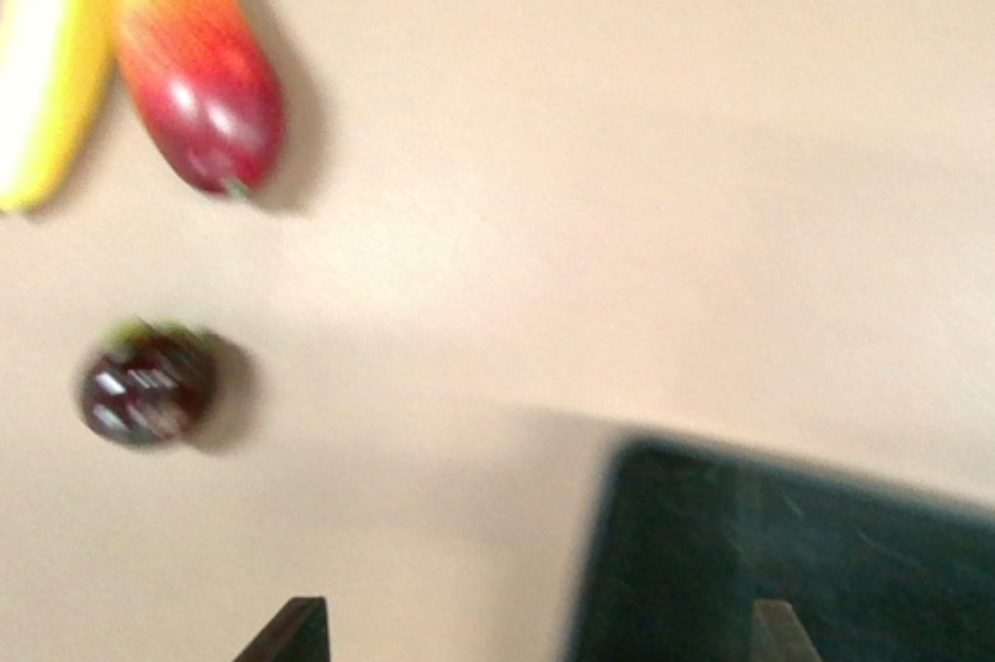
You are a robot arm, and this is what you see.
To push the banana off the nearer of the photo's left and right edges, which side of it do I poke, left or right? Return JSON. Answer: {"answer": "right"}
Starting at the middle of the photo, does the path to the banana head towards or away from the right border? Return JSON. Answer: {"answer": "away from"}
